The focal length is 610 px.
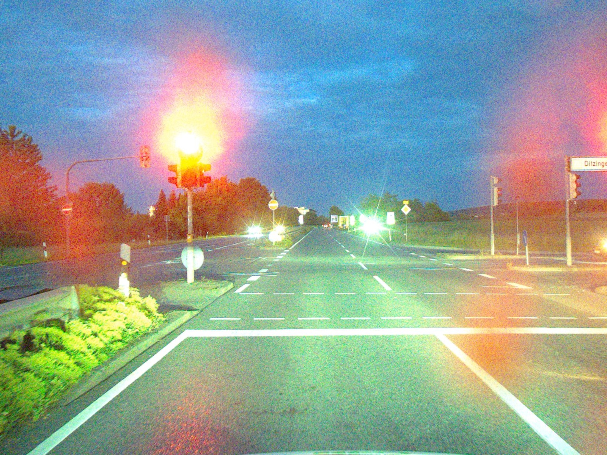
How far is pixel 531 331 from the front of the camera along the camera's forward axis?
868 cm

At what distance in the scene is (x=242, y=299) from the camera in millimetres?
12625

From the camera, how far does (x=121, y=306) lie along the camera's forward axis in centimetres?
742

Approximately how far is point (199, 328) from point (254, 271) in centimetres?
1116

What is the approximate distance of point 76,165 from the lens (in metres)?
39.5

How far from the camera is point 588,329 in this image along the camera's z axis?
8901 millimetres

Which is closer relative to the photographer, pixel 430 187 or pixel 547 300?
pixel 547 300

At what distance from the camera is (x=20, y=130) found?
4360 cm

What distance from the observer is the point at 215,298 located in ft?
41.2

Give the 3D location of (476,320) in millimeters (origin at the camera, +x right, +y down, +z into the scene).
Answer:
(2798, 1434, 9789)

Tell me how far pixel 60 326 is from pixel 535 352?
555 centimetres

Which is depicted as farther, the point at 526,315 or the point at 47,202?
the point at 47,202

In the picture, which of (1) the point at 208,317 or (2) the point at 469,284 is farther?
(2) the point at 469,284

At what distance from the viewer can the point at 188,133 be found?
14.7 meters

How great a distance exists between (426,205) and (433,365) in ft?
144

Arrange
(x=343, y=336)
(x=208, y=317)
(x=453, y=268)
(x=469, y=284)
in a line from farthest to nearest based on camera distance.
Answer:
(x=453, y=268) → (x=469, y=284) → (x=208, y=317) → (x=343, y=336)

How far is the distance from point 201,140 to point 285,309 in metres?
5.27

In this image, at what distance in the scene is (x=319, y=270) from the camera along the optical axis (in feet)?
68.6

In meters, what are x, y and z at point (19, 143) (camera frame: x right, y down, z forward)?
(-19.32, -5.45, 42.48)

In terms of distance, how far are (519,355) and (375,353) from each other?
1.69m

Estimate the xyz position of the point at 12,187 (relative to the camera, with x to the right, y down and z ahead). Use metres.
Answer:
(-17.62, -2.30, 37.88)

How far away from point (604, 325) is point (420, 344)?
3.51m

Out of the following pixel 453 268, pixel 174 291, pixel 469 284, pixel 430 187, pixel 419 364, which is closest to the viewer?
pixel 419 364
